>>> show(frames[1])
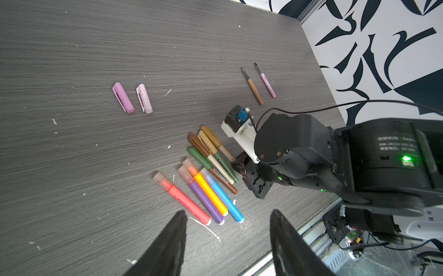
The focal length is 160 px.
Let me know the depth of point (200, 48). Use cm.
42.8

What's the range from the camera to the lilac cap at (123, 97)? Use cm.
29.4

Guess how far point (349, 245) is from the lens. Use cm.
43.5

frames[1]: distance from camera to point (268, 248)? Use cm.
34.0

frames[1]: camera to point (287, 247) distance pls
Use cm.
6.9

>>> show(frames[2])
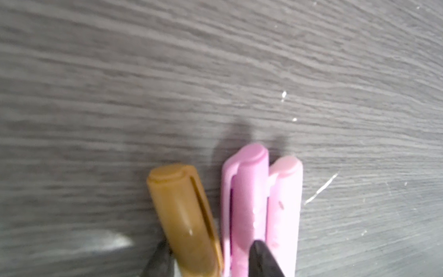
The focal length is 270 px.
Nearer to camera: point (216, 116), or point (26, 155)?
point (26, 155)

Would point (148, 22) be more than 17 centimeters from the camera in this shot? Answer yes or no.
No.

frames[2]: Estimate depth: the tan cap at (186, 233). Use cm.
8.6

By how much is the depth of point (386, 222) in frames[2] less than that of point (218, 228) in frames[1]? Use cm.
12.2

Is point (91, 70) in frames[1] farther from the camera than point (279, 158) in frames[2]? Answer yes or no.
Yes.

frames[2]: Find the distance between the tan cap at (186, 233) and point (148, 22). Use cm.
6.0

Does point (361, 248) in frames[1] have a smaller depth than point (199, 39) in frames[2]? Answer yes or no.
No.

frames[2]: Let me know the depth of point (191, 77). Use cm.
8.3

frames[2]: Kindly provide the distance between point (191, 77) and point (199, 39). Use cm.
1.2

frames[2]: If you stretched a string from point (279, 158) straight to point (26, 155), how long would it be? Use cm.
8.6

